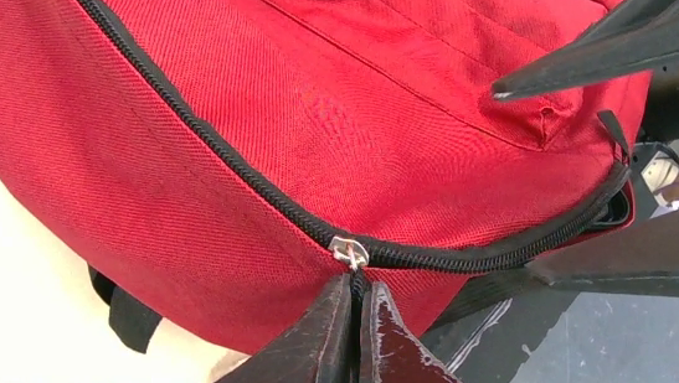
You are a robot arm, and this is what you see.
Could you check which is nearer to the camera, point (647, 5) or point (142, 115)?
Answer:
Should be point (647, 5).
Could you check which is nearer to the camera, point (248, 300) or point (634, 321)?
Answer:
Should be point (248, 300).
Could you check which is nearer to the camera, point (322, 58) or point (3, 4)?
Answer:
Should be point (3, 4).
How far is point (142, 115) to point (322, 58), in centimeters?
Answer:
It's about 16.3 centimeters.
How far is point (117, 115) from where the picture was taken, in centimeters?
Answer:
It's 17.2 centimeters away.
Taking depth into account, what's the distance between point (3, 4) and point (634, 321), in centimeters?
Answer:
About 50.9 centimeters.
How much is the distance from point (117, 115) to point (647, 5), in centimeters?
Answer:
About 15.7 centimeters.
